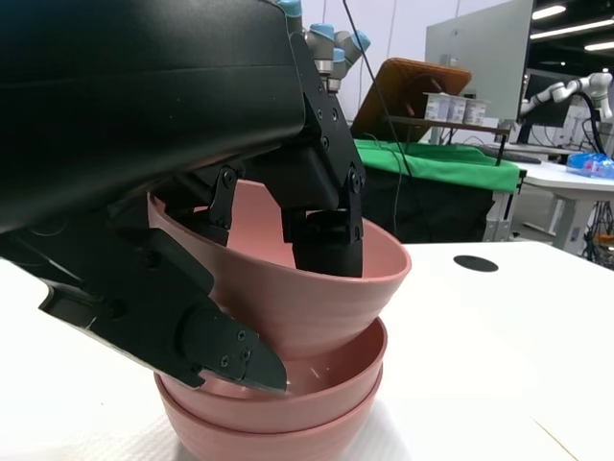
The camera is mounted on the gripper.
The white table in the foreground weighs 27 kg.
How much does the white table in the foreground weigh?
27 kg
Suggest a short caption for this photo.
Robot gripper handling stacked bowls
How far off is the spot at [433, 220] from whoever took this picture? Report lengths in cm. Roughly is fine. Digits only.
91
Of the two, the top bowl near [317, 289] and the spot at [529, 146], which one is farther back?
spot at [529, 146]
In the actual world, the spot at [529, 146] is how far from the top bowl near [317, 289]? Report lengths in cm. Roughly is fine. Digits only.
324
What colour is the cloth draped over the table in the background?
The cloth is green.
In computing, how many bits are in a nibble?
Four bits
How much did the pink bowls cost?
Can't tell from the photo.
